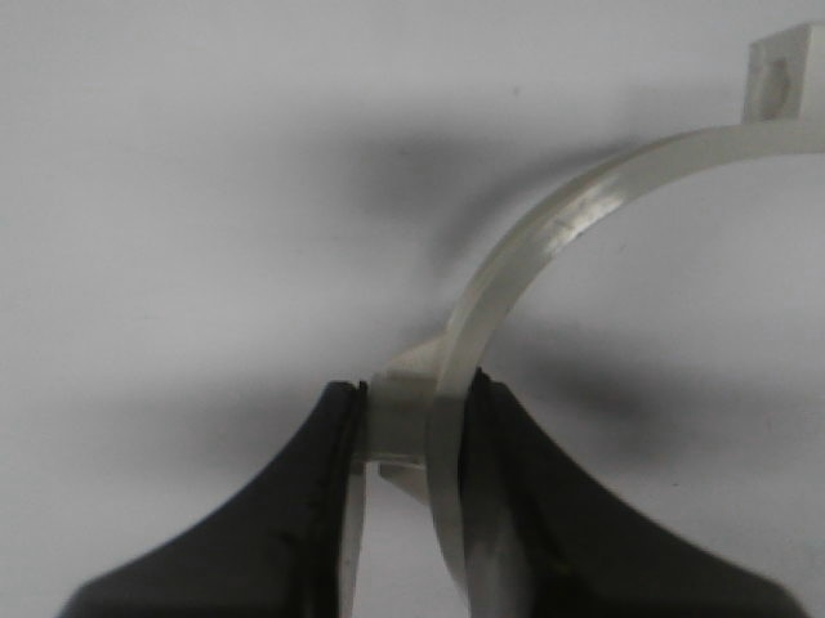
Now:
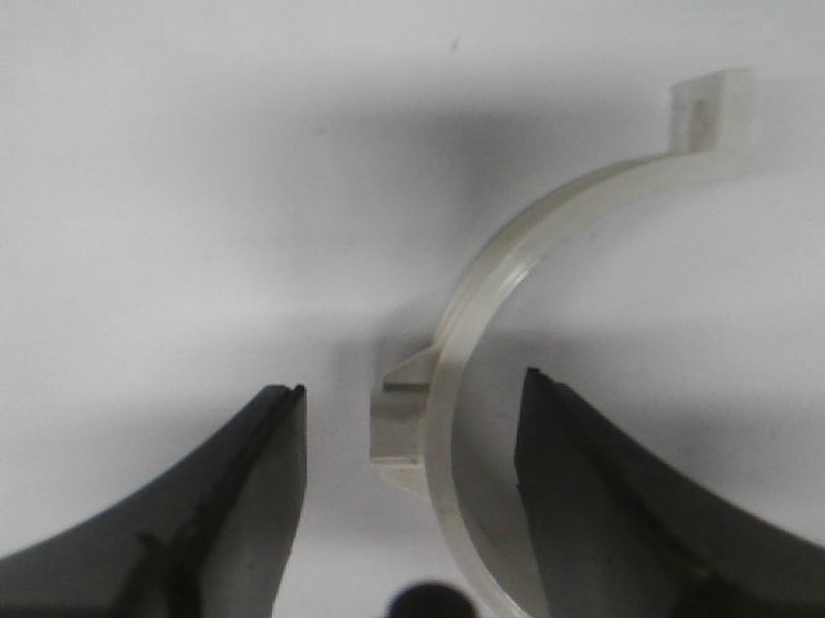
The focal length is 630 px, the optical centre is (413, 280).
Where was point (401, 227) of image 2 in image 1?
[468, 235]
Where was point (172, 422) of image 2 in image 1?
[261, 394]
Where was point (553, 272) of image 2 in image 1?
[594, 279]
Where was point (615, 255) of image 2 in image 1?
[647, 268]
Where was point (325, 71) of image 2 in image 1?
[413, 101]
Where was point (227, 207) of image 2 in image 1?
[322, 212]
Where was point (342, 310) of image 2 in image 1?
[412, 304]
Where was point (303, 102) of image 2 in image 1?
[393, 126]
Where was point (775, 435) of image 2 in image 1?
[773, 428]
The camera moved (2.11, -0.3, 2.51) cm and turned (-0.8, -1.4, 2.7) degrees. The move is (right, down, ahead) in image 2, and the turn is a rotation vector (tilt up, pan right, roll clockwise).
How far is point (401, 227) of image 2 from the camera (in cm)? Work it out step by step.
In image 1: (468, 235)
Lens distortion: small
Without the rotation = (468, 235) rotated by (0.8, 1.4, -2.7) degrees = (481, 223)
Shift in x = 481 - 401 = 80 px
Pixels from centre = 481 - 413 = 68 px
Depth = (focal length * move right - pixels from centre * move ahead) / shift = (630 * 2.11 - 68 * 2.51) / 80 = (1329.3 - 170.68) / 80 = 1158.62 / 80 = 14.5 cm
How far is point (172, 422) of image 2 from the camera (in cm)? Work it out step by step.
In image 1: (261, 394)
Lens distortion: small
Without the rotation = (261, 394) rotated by (0.8, 1.4, -2.7) degrees = (283, 391)
Shift in x = 283 - 172 = 111 px
Pixels from centre = 283 - 413 = -130 px
Depth = (focal length * move right - pixels from centre * move ahead) / shift = (630 * 2.11 - (-130) * 2.51) / 111 = (1329.3 - (-326.3)) / 111 = 1655.6 / 111 = 14.9 cm
